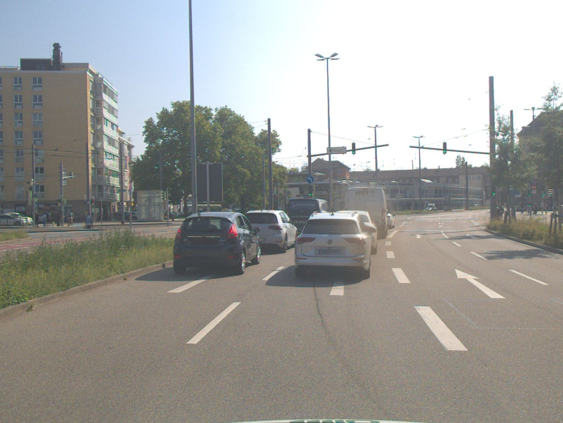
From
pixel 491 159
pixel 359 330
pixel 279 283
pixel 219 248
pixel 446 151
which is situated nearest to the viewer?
pixel 359 330

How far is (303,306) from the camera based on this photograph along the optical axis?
8.94 m

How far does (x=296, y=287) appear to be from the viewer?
11.2 meters

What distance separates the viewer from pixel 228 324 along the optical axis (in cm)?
758

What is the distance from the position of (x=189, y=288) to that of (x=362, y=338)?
5.23 meters

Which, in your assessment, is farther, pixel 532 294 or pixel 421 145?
pixel 421 145

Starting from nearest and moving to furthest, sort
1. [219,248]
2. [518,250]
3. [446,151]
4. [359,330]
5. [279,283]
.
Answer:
[359,330], [279,283], [219,248], [518,250], [446,151]

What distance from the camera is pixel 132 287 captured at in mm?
11272

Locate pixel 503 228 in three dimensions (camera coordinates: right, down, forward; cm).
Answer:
(1280, 92, 3231)

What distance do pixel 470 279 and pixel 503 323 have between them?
505 cm

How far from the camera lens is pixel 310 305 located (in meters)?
9.14

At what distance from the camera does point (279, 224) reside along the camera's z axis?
1961 centimetres

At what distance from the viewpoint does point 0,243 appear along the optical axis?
27.2 metres

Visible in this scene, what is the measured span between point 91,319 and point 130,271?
518 cm

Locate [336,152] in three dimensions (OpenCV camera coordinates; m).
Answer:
(4.25, -4.34, 43.54)

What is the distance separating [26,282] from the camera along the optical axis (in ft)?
30.6

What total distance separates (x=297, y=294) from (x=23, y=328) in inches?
181

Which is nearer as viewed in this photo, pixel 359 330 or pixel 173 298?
pixel 359 330

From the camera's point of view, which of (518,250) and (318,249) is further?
(518,250)

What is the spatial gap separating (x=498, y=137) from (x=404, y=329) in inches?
1227

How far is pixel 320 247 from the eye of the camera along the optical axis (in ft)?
40.4

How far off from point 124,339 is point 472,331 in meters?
4.27

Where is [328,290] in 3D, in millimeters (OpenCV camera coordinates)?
(894, 1431, 10768)
